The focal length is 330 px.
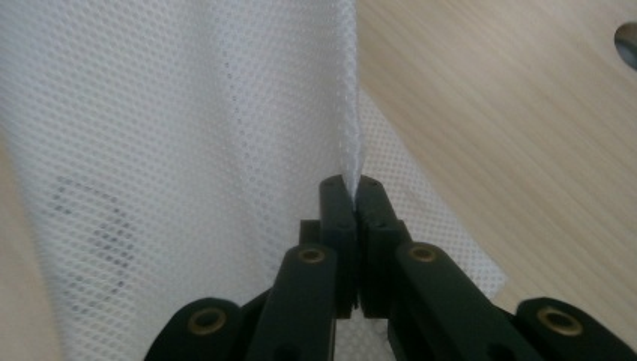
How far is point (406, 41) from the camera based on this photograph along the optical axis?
0.200m

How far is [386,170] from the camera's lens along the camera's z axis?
185 millimetres

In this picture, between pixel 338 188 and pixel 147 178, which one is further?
pixel 147 178

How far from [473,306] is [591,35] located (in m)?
0.239

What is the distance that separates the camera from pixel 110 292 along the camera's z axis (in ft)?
0.460

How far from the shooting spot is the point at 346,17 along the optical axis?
0.114m

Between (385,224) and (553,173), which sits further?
(553,173)

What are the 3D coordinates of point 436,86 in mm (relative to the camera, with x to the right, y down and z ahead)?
(72, -57, 197)

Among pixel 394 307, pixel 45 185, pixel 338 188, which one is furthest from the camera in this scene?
pixel 45 185

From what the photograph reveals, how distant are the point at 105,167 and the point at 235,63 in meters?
0.075

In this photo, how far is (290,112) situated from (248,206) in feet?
0.148

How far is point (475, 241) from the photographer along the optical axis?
0.183 metres

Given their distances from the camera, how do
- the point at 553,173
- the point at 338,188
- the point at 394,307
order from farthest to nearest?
1. the point at 553,173
2. the point at 338,188
3. the point at 394,307

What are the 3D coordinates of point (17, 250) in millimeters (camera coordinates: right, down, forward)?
(-161, 37, 174)

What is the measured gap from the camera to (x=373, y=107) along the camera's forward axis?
0.191 meters

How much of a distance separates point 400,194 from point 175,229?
118 millimetres

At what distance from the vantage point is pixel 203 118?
152mm

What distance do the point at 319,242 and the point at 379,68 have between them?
0.145m

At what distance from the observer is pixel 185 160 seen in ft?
0.506

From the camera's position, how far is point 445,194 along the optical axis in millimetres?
187

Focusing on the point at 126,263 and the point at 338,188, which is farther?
the point at 126,263

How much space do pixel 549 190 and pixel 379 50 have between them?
0.131 metres

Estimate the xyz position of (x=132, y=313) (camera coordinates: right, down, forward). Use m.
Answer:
(-0.080, 0.057, 0.141)
